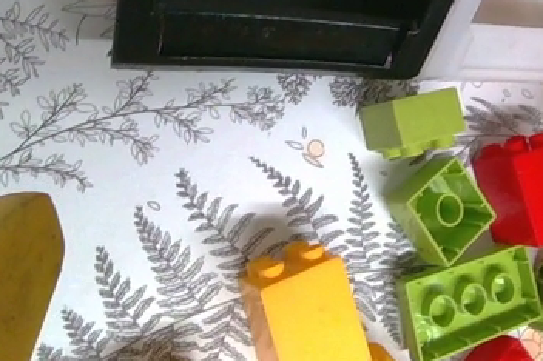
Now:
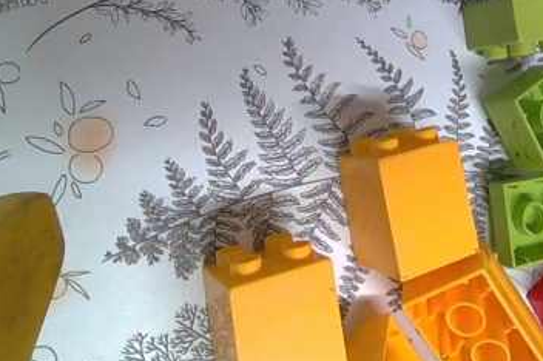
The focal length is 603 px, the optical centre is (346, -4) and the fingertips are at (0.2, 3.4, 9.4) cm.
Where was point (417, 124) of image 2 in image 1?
[319, 232]
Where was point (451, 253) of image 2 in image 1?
out of view
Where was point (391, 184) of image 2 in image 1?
[274, 310]
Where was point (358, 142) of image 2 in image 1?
[255, 263]
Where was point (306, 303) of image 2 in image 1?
out of view
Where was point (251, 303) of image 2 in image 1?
out of view
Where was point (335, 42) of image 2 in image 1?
[229, 165]
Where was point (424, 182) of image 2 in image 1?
[310, 302]
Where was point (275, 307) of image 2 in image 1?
out of view
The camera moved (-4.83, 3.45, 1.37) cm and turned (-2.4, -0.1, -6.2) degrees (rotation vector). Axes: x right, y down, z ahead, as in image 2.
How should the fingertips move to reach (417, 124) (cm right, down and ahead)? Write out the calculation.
In image 1: (319, 232)
Lens distortion: small
With the camera's turn undone = (319, 232) rotated by (2.4, 0.1, 6.2) degrees = (297, 199)
Disparity in x = 297 - 417 = -120 px
Pixels from centre = 297 - 346 = -49 px
Depth = (focal length * move right - pixels from centre * move ahead) / disparity = (603 * (-4.83) - (-49) * 1.37) / (-120) = (-2912.49 - (-67.13)) / (-120) = -2845.36 / (-120) = 23.7 cm
Right of the camera = (x - centre x) * depth / focal length = (417 - 346) * 23.7 / 603 = 2.8 cm
Down from the camera = (y - centre y) * depth / focal length = (124 - (-4)) * 23.7 / 603 = 5.0 cm
Offset = (right, down, depth) - fingertips = (2.8, 5.0, 23.7) - (0.2, 3.4, 9.4) = (2.6, 1.6, 14.3) cm
Would closing now pinch that exact spot? no
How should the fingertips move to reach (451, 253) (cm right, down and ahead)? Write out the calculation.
In image 1: out of view, so can't triangulate
Depth by eye: about 19.5 cm
Right of the camera = (x - centre x) * depth / focal length = (451 - 346) * 19.5 / 603 = 3.4 cm
Down from the camera = (y - centre y) * depth / focal length = (253 - (-4)) * 19.5 / 603 = 8.3 cm
Offset = (right, down, depth) - fingertips = (3.4, 8.3, 19.5) - (0.2, 3.4, 9.4) = (3.2, 4.9, 10.1) cm
Would closing now pinch that exact spot? no
